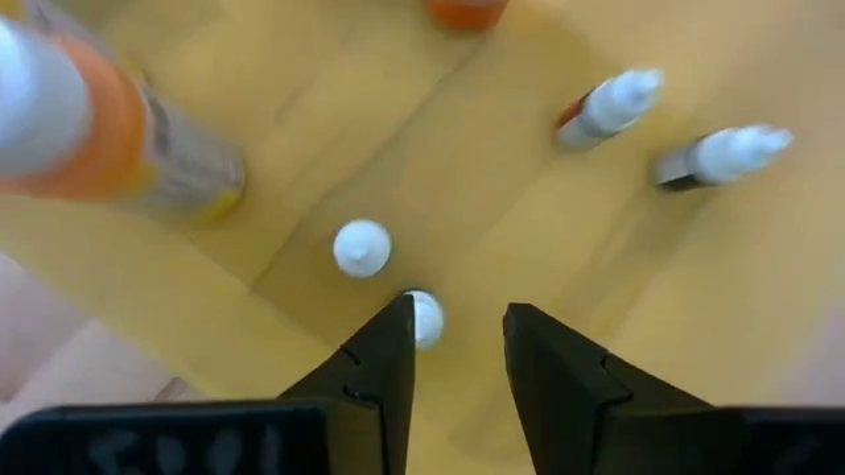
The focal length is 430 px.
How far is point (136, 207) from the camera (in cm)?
11.4
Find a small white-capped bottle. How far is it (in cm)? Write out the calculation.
Pixel: (614, 104)
Edges: (597, 87), (624, 128)
Apparent span = √((624 - 597)² + (128 - 87)²) = 49 px
Actual span ≈ 1.7 cm
Distance = focal length · actual span / apparent span = 430 · 1.7 / 49 = 14.9 cm
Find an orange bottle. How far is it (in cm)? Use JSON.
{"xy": [101, 145], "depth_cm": 8.7}
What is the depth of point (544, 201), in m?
0.176
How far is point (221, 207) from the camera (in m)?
0.154
